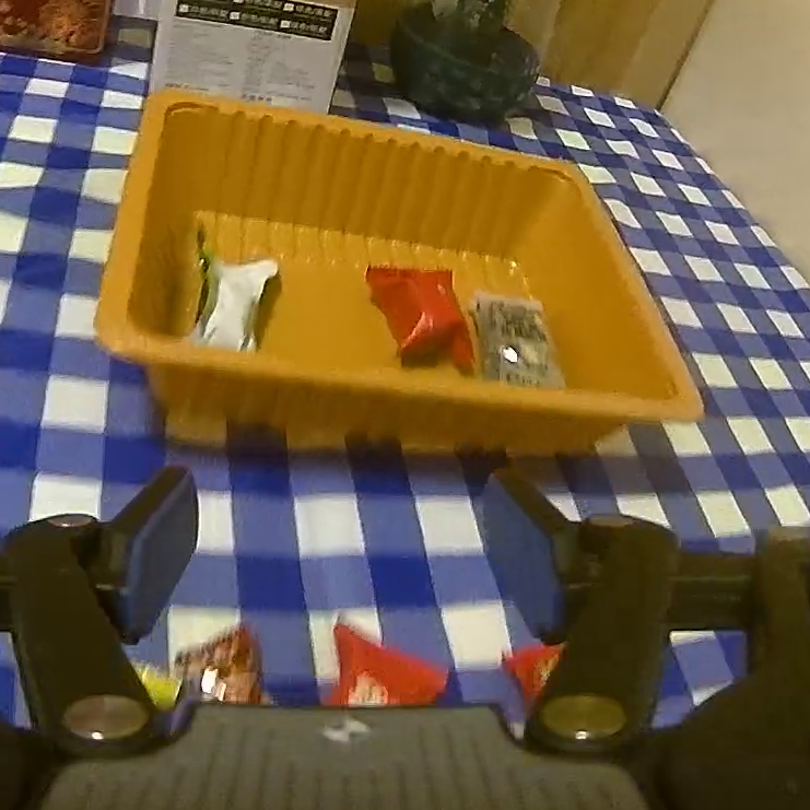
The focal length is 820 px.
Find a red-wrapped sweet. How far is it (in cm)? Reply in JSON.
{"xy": [418, 301], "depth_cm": 41.7}
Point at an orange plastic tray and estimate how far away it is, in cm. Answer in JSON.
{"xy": [332, 197], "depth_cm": 48.2}
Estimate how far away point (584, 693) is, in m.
0.063
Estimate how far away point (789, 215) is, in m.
0.649
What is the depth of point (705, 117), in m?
0.760
